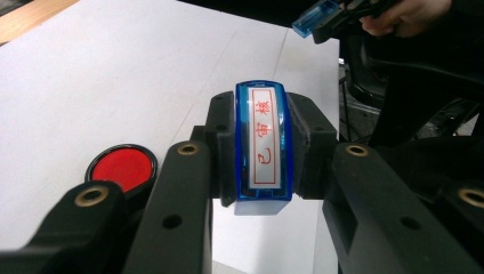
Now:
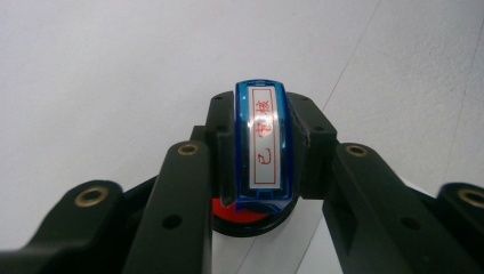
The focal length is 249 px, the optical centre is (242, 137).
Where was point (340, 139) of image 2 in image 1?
hidden
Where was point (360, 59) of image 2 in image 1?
[201, 102]
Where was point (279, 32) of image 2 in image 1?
[150, 95]
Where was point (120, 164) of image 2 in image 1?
[45, 185]
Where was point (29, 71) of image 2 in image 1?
out of view
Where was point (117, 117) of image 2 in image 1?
[42, 159]
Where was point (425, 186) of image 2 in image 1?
hidden
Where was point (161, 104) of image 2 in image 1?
[72, 147]
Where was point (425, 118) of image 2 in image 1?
hidden
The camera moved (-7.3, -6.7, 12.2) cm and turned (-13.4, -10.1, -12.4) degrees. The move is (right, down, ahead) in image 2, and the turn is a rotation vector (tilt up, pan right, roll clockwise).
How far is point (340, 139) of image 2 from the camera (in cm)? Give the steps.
Same point in image 1: hidden, so can't triangulate
Depth: about 16.8 cm
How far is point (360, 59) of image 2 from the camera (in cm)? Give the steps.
Same point in image 1: (201, 102)
Lens distortion: small
Corrected for the turn = (201, 102) rotated by (13.4, 10.1, 12.4) degrees = (259, 37)
Shift in x = 259 - 360 = -101 px
Pixels from centre = 259 - 242 = 17 px
Depth = (focal length * move right - pixels from centre * move ahead) / shift = (249 * (-7.3) - 17 * 12.2) / (-101) = (-1817.7 - 207.4) / (-101) = -2025.1 / (-101) = 20.1 cm
